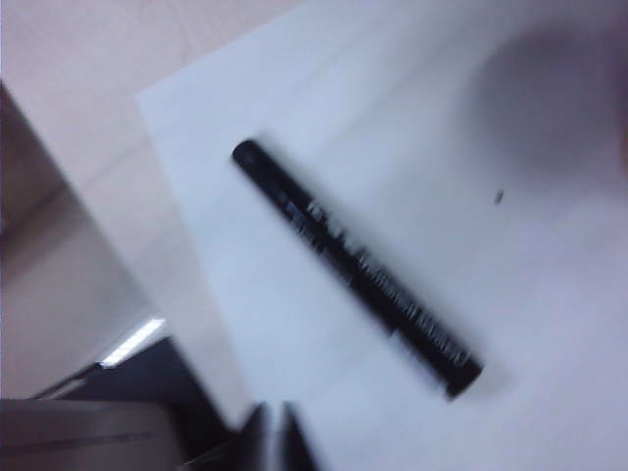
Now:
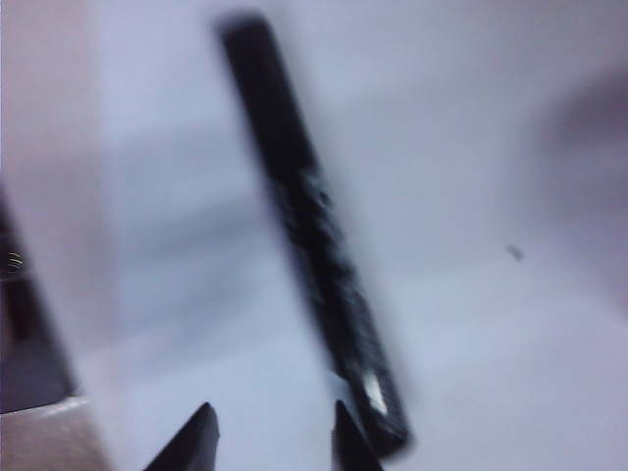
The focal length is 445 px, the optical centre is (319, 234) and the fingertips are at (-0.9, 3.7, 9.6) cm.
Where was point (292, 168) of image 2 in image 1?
[302, 208]
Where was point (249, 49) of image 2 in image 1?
[248, 156]
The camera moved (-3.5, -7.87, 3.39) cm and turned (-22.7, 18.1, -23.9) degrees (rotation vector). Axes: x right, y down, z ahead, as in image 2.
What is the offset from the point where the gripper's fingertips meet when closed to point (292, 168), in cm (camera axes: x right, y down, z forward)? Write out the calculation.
Match in image 1: (302, 208)
Lens distortion: small
Without the rotation = (302, 208) rotated by (22.7, -18.1, 23.9) degrees = (203, -26)
Disparity in y = -26 - 168 = -194 px
Pixels from centre = -26 - 234 = -260 px
Depth = (focal length * move down - pixels from centre * move ahead) / disparity = (445 * (-7.87) - (-260) * 3.39) / (-194) = (-3502.15 - (-881.4)) / (-194) = -2620.75 / (-194) = 13.5 cm
Right of the camera = (x - centre x) * depth / focal length = (292 - 319) * 13.5 / 445 = -0.8 cm
Down from the camera = (y - centre y) * depth / focal length = (168 - 234) * 13.5 / 445 = -2.0 cm
From the fingertips = (right, down, depth) - fingertips = (-0.8, -2.0, 13.5) - (-0.9, 3.7, 9.6) = (0.1, -5.7, 3.9) cm
Between the fingers? no
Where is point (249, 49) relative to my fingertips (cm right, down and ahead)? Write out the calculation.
Match in image 1: (248, 156)
Lens distortion: small
Without the rotation = (248, 156) rotated by (22.7, -18.1, 23.9) degrees = (159, -134)
Disparity in y = -134 - 49 = -183 px
Pixels from centre = -134 - 234 = -368 px
Depth = (focal length * move down - pixels from centre * move ahead) / disparity = (445 * (-7.87) - (-368) * 3.39) / (-183) = (-3502.15 - (-1247.52)) / (-183) = -2254.63 / (-183) = 12.3 cm
Right of the camera = (x - centre x) * depth / focal length = (249 - 319) * 12.3 / 445 = -1.9 cm
Down from the camera = (y - centre y) * depth / focal length = (49 - 234) * 12.3 / 445 = -5.1 cm
From the fingertips = (right, down, depth) - fingertips = (-1.9, -5.1, 12.3) - (-0.9, 3.7, 9.6) = (-1.0, -8.8, 2.7) cm
Between the fingers? no
